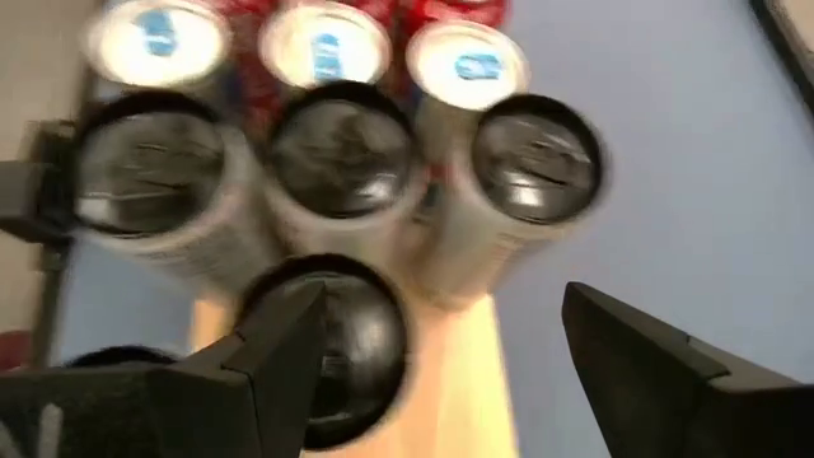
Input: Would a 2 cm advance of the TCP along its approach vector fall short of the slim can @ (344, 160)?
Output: yes
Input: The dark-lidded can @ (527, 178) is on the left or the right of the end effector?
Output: right
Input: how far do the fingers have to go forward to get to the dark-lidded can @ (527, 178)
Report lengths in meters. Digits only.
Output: 0.053
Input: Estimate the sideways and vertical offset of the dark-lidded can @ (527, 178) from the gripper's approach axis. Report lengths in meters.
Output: right 0.031 / up 0.020
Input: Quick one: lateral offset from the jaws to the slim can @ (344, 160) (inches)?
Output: left 1.3
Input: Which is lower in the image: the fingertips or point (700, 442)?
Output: point (700, 442)
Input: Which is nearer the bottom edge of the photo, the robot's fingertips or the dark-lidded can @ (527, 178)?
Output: the robot's fingertips
